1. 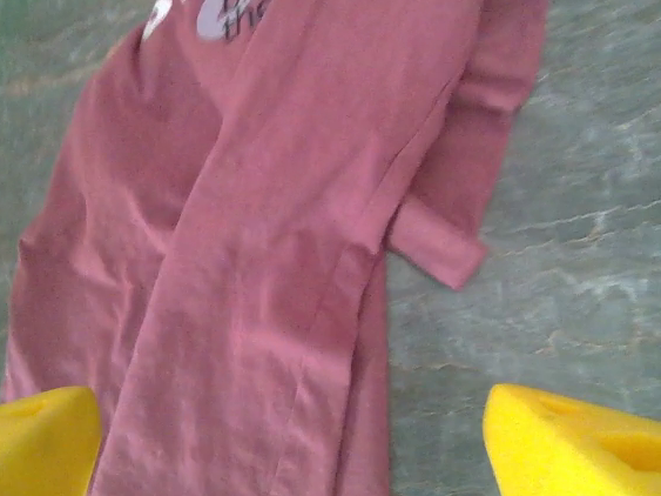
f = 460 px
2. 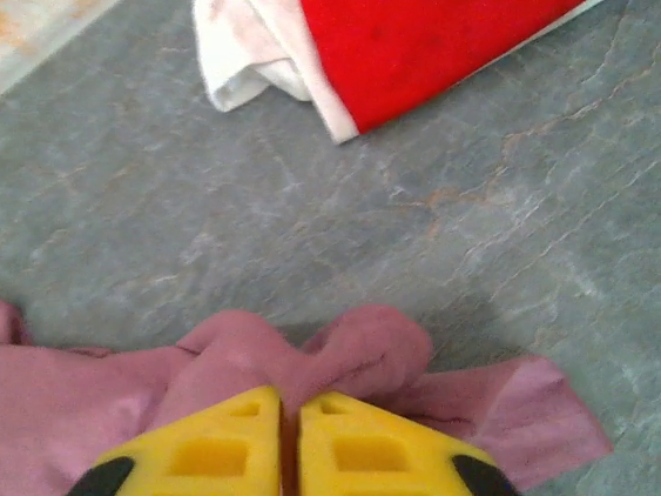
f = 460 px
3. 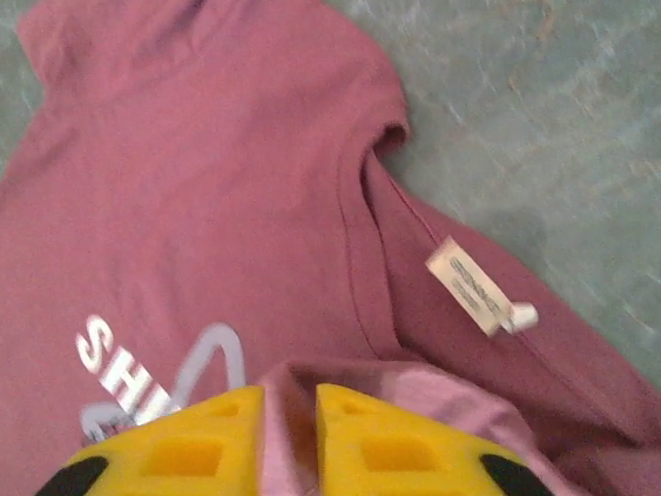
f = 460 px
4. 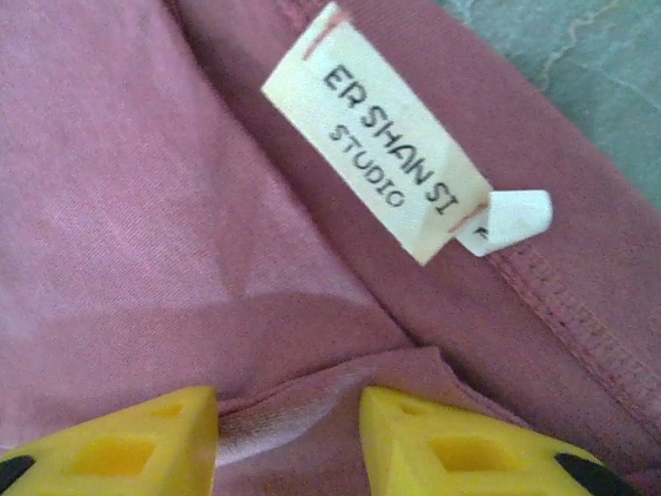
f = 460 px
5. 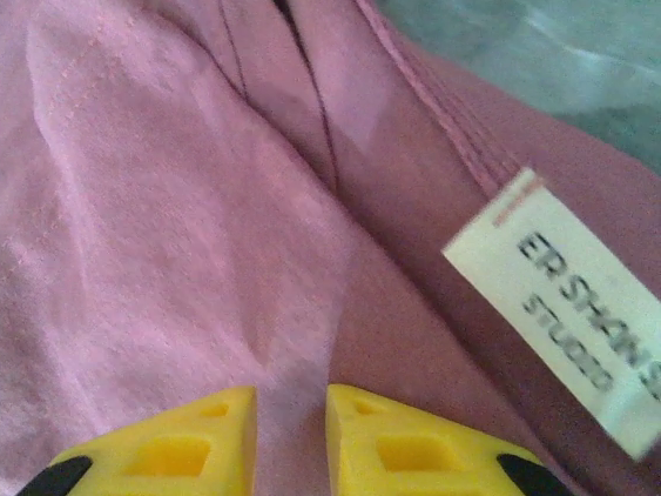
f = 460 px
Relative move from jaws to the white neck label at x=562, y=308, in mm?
43 mm to the right / 30 mm up / 9 mm back

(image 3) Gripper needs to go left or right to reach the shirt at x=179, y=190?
Left

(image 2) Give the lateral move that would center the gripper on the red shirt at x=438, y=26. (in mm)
75 mm to the right

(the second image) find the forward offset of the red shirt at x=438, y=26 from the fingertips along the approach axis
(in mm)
About 186 mm

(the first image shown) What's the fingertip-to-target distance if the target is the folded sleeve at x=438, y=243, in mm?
About 140 mm

